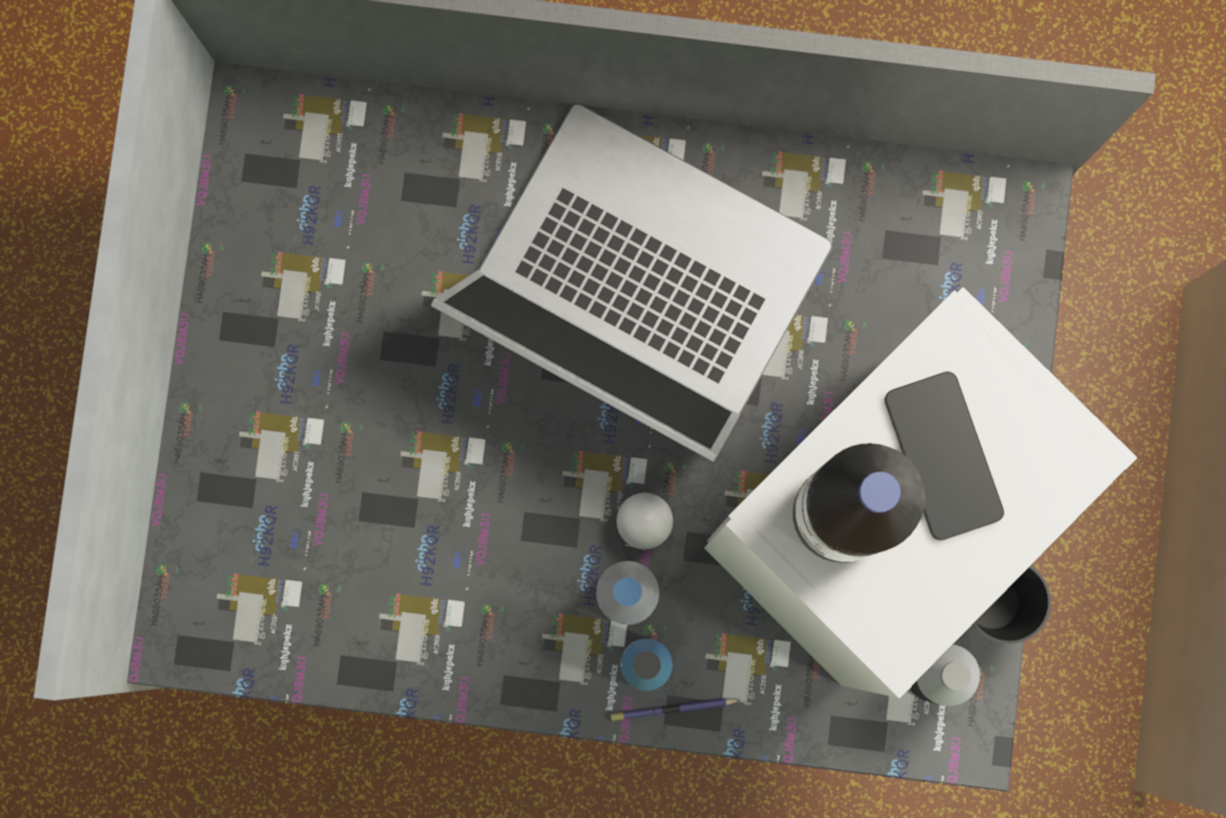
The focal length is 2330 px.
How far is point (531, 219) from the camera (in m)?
2.643
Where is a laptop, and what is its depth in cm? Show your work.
Pixel: (642, 281)
Edges: (513, 208), (773, 352)
Size in pixels = √((773 - 513)² + (352 - 208)²) = 297 px
Real size ≈ 33.6 cm
Distance from the camera = focal length · real size / size in pixels = 2330 · 33.6 / 297 = 263.6 cm
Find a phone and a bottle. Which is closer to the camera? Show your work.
Phone: pixel (944, 455), depth ≈ 207.5 cm
Bottle: pixel (948, 678), depth ≈ 241.2 cm
Depths: 207.5 < 241.2
Answer: phone
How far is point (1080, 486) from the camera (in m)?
2.081
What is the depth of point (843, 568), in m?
2.074
